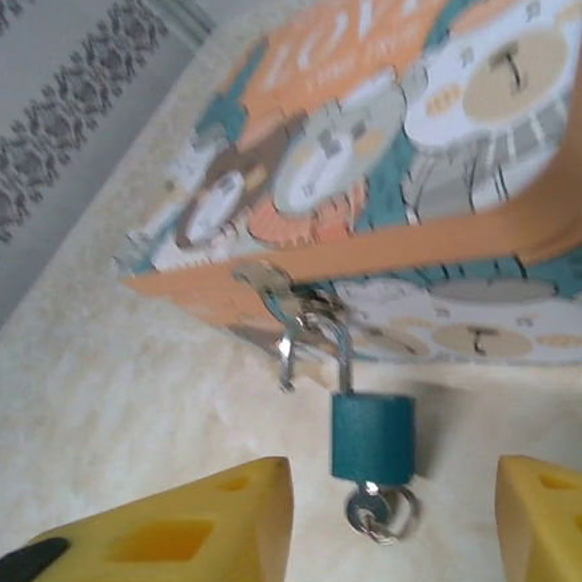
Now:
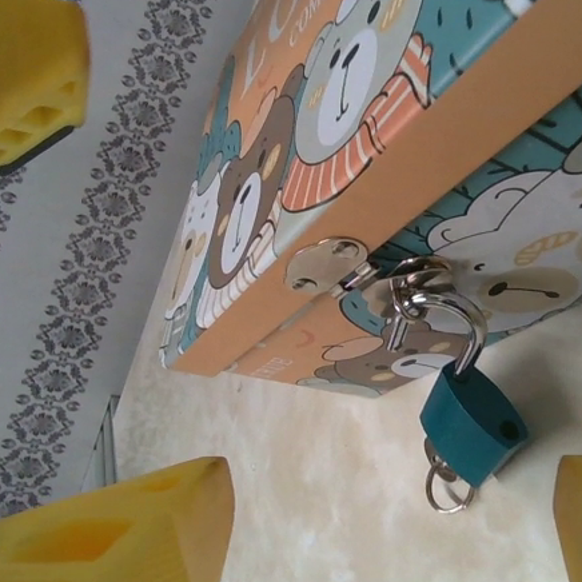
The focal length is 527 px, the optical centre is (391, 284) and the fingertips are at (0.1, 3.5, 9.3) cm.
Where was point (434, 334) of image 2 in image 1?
[323, 339]
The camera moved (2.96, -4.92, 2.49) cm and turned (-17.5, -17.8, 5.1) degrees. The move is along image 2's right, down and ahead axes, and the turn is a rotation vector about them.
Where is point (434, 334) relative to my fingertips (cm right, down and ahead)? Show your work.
Same point in image 1: (323, 339)
Lens distortion: small
Without the rotation = (323, 339) rotated by (17.5, 17.8, -5.1) degrees = (487, 173)
Disparity in y = 173 - 334 = -161 px
Pixels from centre = 173 - 284 = -111 px
Depth = (focal length · move down - pixels from centre · move ahead) / disparity = (527 · (-4.92) - (-111) · 2.49) / (-161) = (-2592.84 - (-276.39)) / (-161) = -2316.45 / (-161) = 14.4 cm
Right of the camera = (x - centre x) · depth / focal length = (434 - 391) · 14.4 / 527 = 1.2 cm
Down from the camera = (y - centre y) · depth / focal length = (334 - 284) · 14.4 / 527 = 1.4 cm
From the fingertips = (right, down, depth) - fingertips = (1.2, 1.4, 14.4) - (0.1, 3.5, 9.3) = (1.1, -2.1, 5.1) cm
Between the fingers? no
